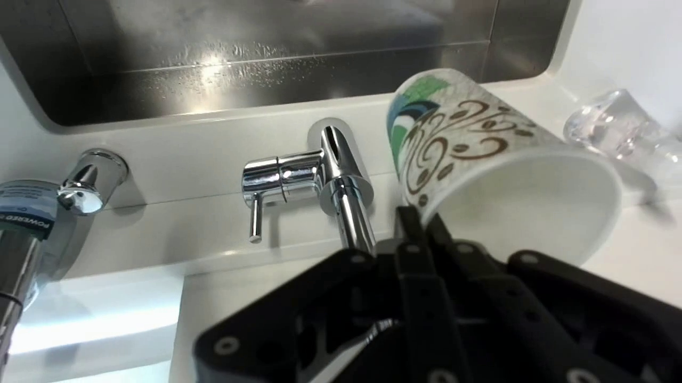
Depth reading at the spot at <581, 161>? Answer in mm.
156
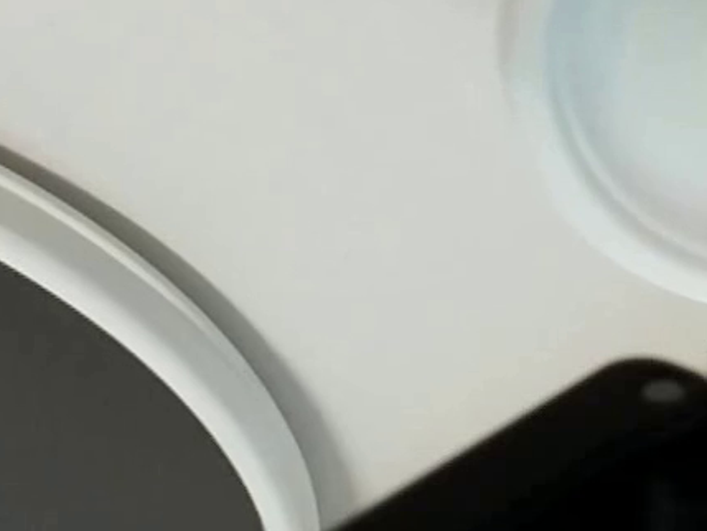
Depth reading at the spot at <437, 498>? Answer in mm.
105
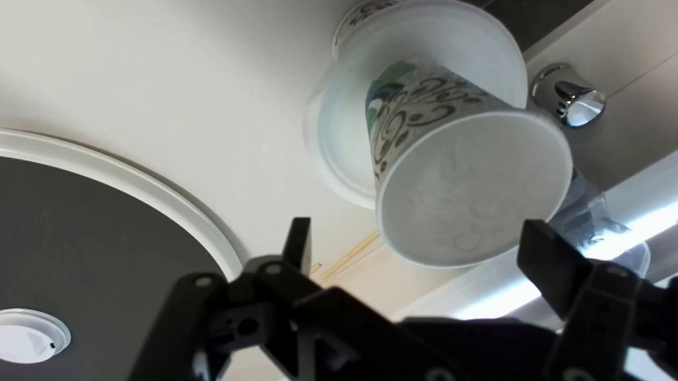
Depth reading at the spot at <284, 76>? Answer in mm.
357
